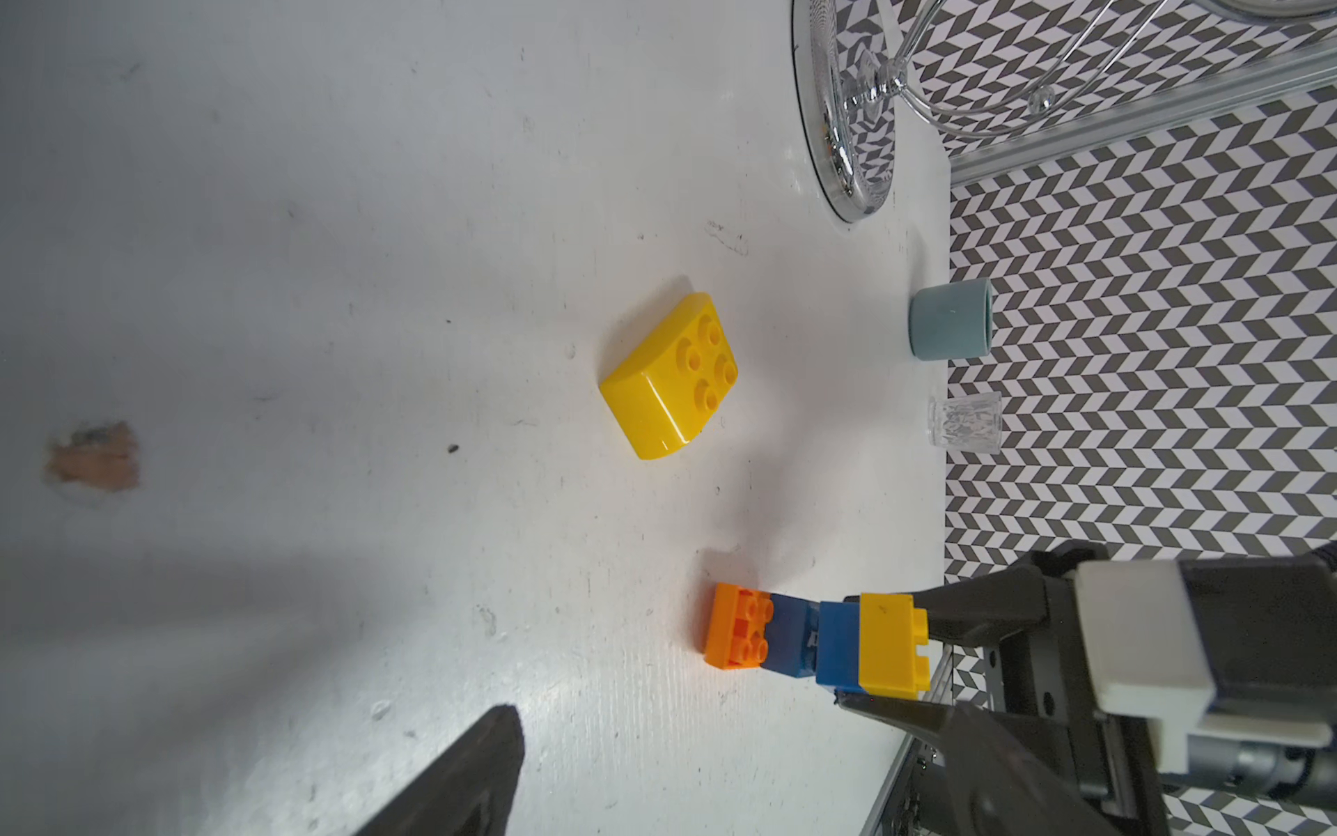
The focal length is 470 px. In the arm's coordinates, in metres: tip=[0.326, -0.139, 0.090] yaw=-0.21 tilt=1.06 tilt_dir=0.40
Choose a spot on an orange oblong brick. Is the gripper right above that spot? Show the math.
Orange oblong brick: at (745, 611)
Where the gripper would land: (500, 639)
Offset right in the image ~ 0.103 m
Offset up in the image ~ -0.013 m, after correcting for the viewing angle (in raw pixels, the point is above the landing spot)
Image right, in the arm's axes = (cos(yaw), sin(yaw)) = (cos(-0.21), sin(-0.21)) = (0.978, -0.208)
Image up, in the arm's axes = (-sin(yaw), cos(yaw)) = (0.208, 0.978)
Move = offset right * image right + offset up * image up = 0.103 * (0.978, -0.208) + (-0.013) * (0.208, 0.978) = (0.098, -0.034) m
Target = tip + move = (0.326, -0.139) + (0.098, -0.034) = (0.424, -0.173) m
Length of the move = sqrt(0.098**2 + (-0.034)**2) = 0.104 m
Lined up (within 0.02 m)? 0.104 >= 0.02, so no
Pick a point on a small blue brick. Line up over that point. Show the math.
Small blue brick: at (791, 631)
Where the gripper would land: (500, 639)
Offset right in the image ~ 0.119 m
Offset up in the image ~ -0.023 m
Image right, in the arm's axes = (cos(yaw), sin(yaw)) = (cos(-0.21), sin(-0.21)) = (0.978, -0.208)
Image up, in the arm's axes = (-sin(yaw), cos(yaw)) = (0.208, 0.978)
Move = offset right * image right + offset up * image up = 0.119 * (0.978, -0.208) + (-0.023) * (0.208, 0.978) = (0.112, -0.047) m
Target = tip + move = (0.326, -0.139) + (0.112, -0.047) = (0.438, -0.186) m
Length of the move = sqrt(0.112**2 + (-0.047)**2) = 0.121 m
Lined up to begin with (within 0.02 m)? 0.121 >= 0.02, so no
